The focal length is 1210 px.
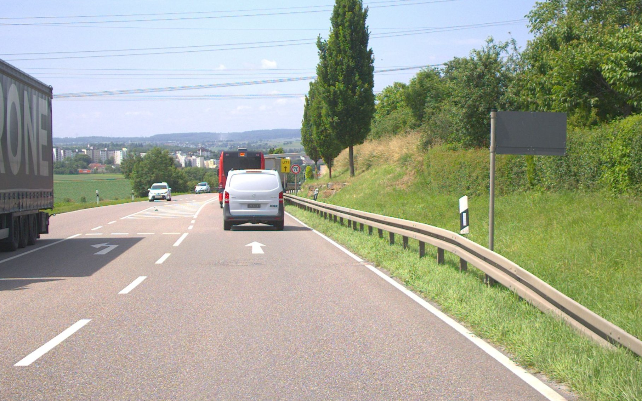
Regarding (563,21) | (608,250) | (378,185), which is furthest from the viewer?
(378,185)

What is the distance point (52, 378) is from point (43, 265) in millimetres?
12624

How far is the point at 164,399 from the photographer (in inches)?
335

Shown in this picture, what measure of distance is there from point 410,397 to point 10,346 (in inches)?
172

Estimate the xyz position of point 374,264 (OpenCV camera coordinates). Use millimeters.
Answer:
(957, 1153, 21862)

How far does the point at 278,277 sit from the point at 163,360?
888 centimetres

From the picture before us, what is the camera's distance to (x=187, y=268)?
20.7 m

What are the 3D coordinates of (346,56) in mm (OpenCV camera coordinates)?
(1413, -8099, 68398)

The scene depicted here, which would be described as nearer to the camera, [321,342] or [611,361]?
[611,361]

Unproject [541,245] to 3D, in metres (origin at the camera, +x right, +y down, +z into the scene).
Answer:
(3.80, 0.77, 20.95)

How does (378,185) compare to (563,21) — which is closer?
(563,21)

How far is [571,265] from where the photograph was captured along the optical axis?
1690 centimetres

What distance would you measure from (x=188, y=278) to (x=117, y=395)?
10.4 m

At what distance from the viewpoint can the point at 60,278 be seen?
61.7ft

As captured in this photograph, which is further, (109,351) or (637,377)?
(109,351)

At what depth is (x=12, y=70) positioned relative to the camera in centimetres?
2496

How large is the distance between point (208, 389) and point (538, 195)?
22996mm

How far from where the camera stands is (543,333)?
34.1 ft

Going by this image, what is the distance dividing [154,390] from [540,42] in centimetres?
3561

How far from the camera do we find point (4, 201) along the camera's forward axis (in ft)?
76.3

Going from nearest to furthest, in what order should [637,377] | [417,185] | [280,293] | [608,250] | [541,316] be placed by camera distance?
[637,377]
[541,316]
[280,293]
[608,250]
[417,185]

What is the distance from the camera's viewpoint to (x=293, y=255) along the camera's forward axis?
24.8 m

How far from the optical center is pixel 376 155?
72117 mm
